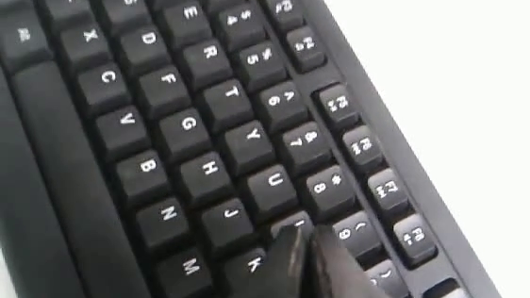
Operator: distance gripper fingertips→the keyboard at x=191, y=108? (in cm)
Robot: 8.2 cm.
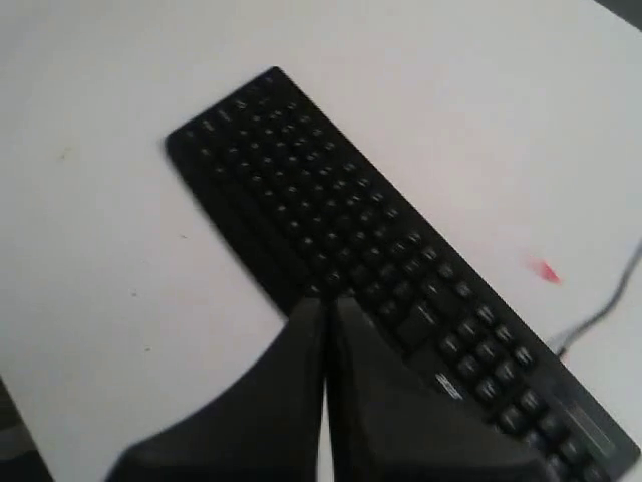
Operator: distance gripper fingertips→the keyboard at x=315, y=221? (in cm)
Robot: 30.3 cm.
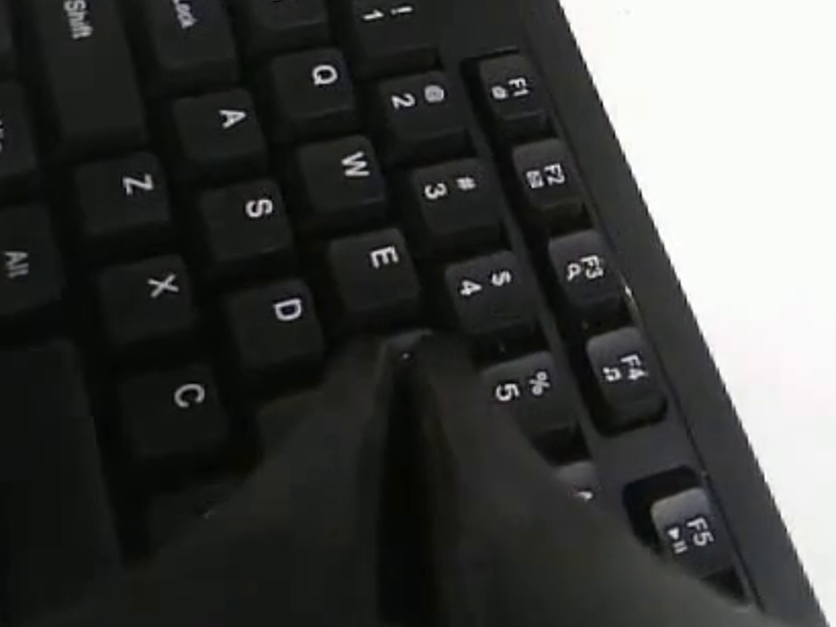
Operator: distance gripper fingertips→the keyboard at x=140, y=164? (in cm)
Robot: 7.9 cm.
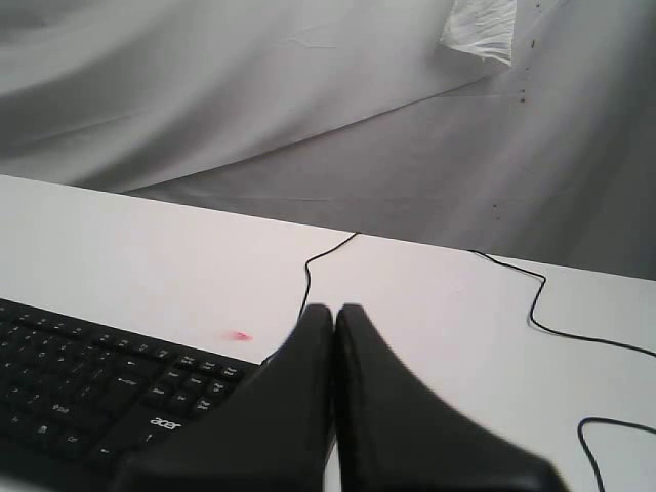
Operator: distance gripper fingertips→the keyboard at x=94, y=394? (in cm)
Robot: 31.7 cm.
